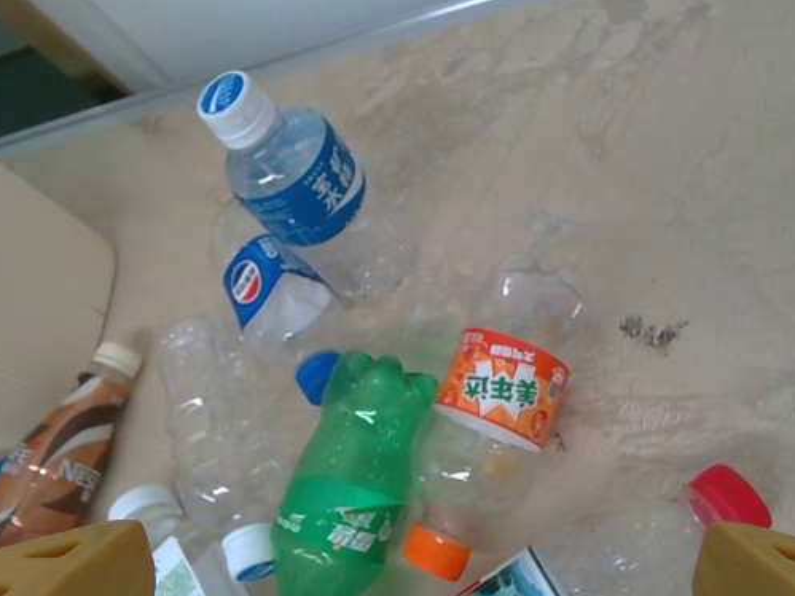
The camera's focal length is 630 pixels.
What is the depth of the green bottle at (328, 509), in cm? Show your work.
Real size ≈ 5.8 cm
Edge pixels: (286, 493), (393, 534)
Apparent size = √((393 − 286)² + (534 − 493)²) = 115 px
Depth = focal length × real size / apparent size = 630 × 5.8 / 115 = 31.8 cm
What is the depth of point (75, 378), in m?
0.486
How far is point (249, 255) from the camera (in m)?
0.400
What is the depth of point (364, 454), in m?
0.316
